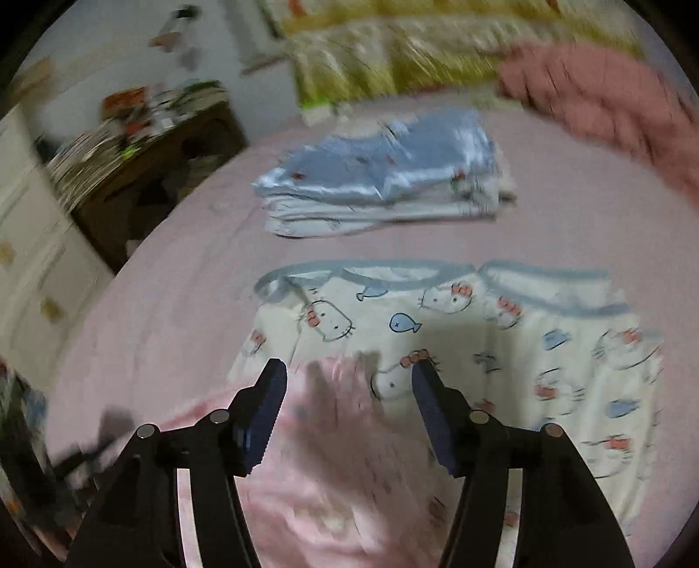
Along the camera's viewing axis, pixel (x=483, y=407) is 0.151 metres out.
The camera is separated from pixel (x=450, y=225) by 0.277 metres.
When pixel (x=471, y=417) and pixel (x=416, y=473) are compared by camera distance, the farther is pixel (x=416, y=473).
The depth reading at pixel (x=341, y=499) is 0.122 metres.
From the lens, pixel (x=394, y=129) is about 0.286 metres away.
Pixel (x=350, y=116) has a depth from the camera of 0.677 metres.
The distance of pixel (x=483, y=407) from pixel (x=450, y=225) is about 0.199 metres.
